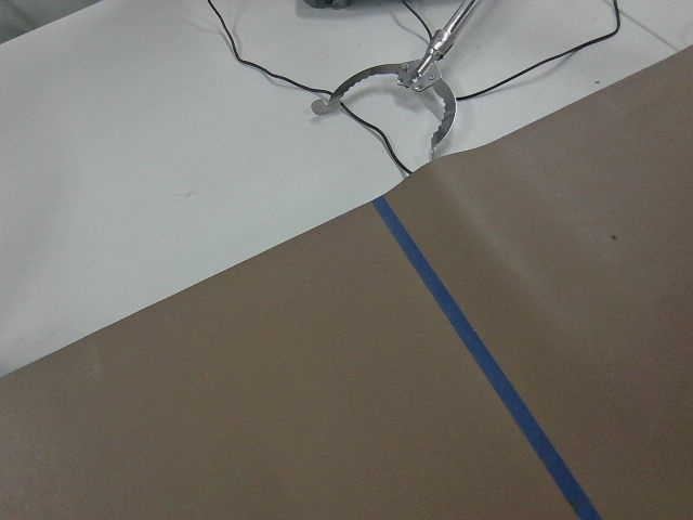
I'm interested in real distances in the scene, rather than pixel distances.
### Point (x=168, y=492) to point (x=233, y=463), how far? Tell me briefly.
Point (x=168, y=492) and point (x=233, y=463) sit about 4.2 centimeters from each other.

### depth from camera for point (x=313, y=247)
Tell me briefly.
Judging by eye, point (x=313, y=247) is 37.3 centimeters from the camera.

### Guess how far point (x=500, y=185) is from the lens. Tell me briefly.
The range from the camera to point (x=500, y=185) is 37.3 centimeters.

